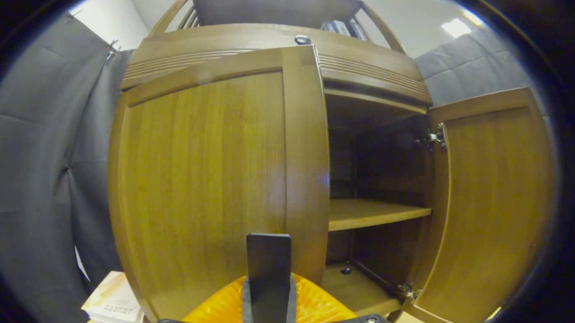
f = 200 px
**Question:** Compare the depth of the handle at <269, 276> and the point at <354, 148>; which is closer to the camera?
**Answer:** handle at <269, 276>

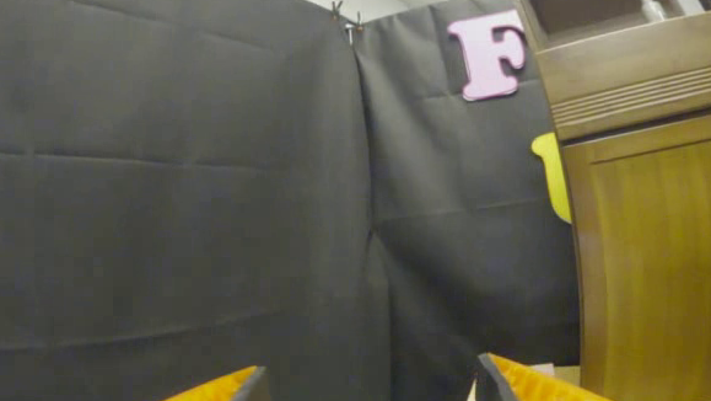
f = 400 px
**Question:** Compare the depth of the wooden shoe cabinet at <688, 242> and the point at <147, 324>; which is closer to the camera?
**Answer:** wooden shoe cabinet at <688, 242>

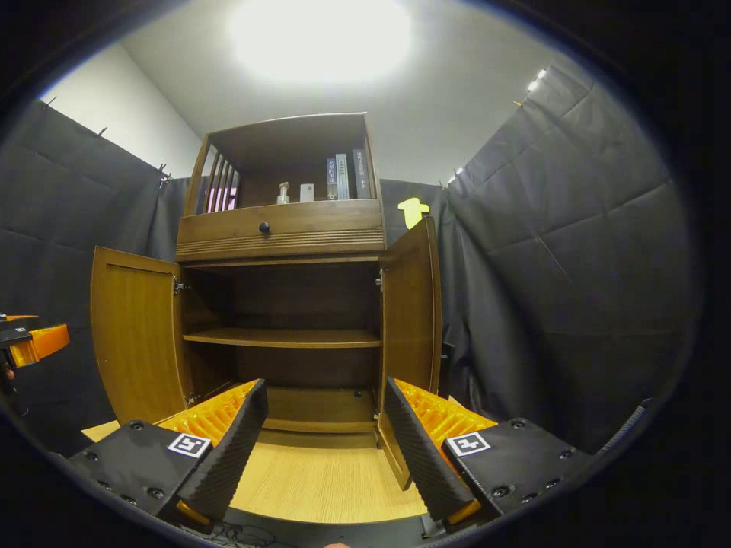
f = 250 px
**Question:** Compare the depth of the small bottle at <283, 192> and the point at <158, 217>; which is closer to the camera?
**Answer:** small bottle at <283, 192>

